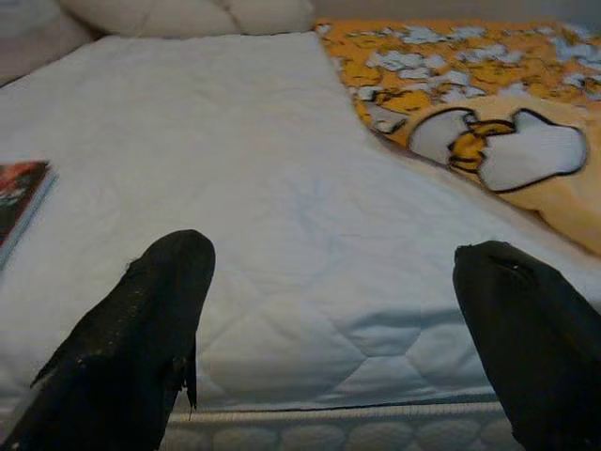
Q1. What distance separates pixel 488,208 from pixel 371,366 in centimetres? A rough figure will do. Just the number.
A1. 25

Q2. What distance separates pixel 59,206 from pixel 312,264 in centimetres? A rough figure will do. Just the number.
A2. 32

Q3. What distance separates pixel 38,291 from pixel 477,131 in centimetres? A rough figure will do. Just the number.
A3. 52

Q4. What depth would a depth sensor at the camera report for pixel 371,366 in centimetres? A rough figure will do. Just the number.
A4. 35

